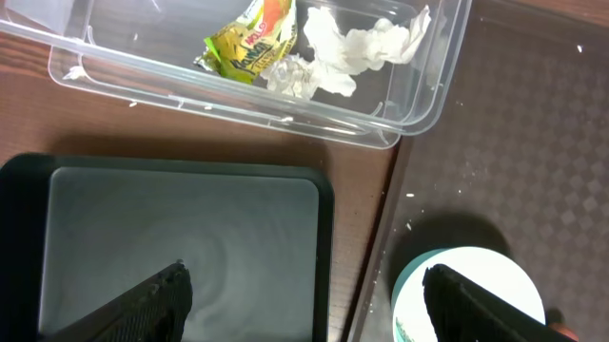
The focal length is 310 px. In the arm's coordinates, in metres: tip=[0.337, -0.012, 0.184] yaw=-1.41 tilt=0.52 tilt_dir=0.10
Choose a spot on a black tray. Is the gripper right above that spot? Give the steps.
Black tray: at (181, 218)
Spot straight below the gripper: (297, 220)
Offset right in the image: about -0.107 m
Offset up in the image: about 0.000 m
Image right, in the arm's axes = (cos(yaw), sin(yaw)) = (cos(-1.41), sin(-1.41)) = (0.160, -0.987)
Image up, in the arm's axes = (-sin(yaw), cos(yaw)) = (0.987, 0.160)
Move = offset right * image right + offset up * image up = -0.107 * (0.160, -0.987) + 0.000 * (0.987, 0.160) = (-0.017, 0.106) m
Target = tip + move = (0.337, -0.012) + (-0.017, 0.106) = (0.320, 0.094) m
Length of the move = sqrt((-0.017)^2 + 0.106^2) = 0.107 m
Lined up (within 0.02 m)? 0.107 >= 0.02, so no
